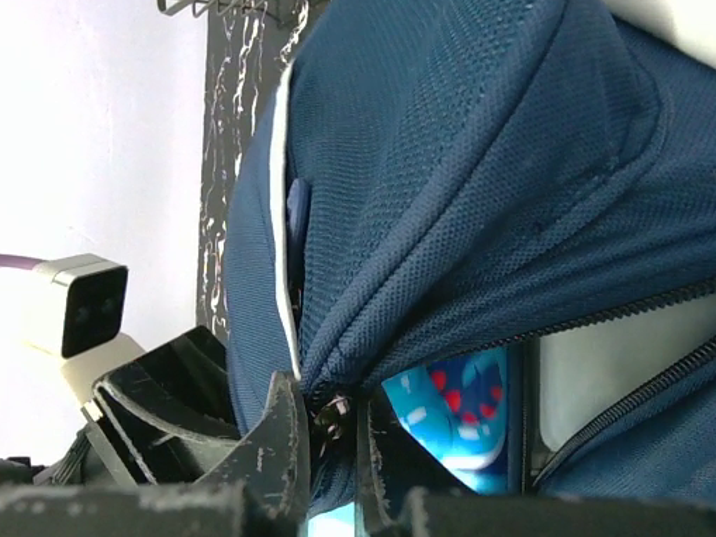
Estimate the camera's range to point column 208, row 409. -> 26.5 centimeters
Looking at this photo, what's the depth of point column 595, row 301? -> 13.7 centimeters
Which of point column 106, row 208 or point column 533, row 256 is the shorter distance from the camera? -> point column 533, row 256
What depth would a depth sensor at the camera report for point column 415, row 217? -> 11.3 centimeters
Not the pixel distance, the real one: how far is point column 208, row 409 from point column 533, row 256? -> 19.2 centimeters
